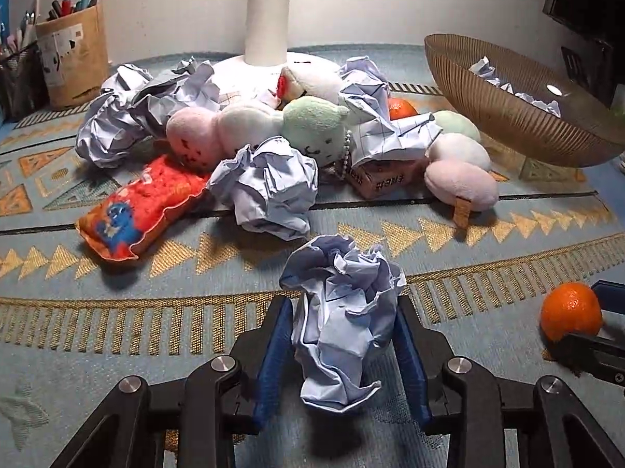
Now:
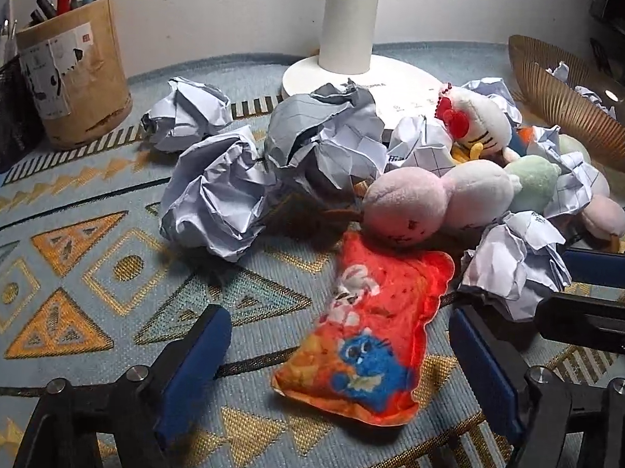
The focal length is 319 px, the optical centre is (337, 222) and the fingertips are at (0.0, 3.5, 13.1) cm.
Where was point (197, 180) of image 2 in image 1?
[93, 117]
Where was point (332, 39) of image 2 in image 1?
[250, 38]
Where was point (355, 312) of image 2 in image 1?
[127, 189]
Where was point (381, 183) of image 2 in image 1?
[173, 116]
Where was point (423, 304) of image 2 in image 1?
[174, 198]
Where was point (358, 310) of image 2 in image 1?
[130, 189]
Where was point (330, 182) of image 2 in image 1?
[155, 119]
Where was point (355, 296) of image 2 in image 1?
[133, 181]
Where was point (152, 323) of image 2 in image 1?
[54, 201]
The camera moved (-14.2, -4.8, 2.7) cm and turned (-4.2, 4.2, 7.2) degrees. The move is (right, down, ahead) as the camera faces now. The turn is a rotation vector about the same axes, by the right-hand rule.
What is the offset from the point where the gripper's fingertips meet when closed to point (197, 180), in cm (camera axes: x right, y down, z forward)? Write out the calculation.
In image 1: (93, 117)
Lens distortion: too large to triangulate
Depth ≈ 12.9 cm
Right of the camera ≈ -6.1 cm
Down from the camera ≈ -1.8 cm
From the fingertips = (right, down, depth) − fingertips = (-6.1, -1.8, 12.9) − (0.0, 3.5, 13.1) = (-6.1, -5.3, -0.2) cm
Would closing now pinch that exact spot? no
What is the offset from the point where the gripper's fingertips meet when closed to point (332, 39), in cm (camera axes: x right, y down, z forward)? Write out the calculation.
In image 1: (250, 38)
Lens distortion: too large to triangulate
Depth ≈ 25.2 cm
Right of the camera ≈ -0.4 cm
Down from the camera ≈ -16.4 cm
From the fingertips = (right, down, depth) − fingertips = (-0.4, -16.4, 25.2) − (0.0, 3.5, 13.1) = (-0.4, -19.9, 12.1) cm
Would closing now pinch that exact spot? no
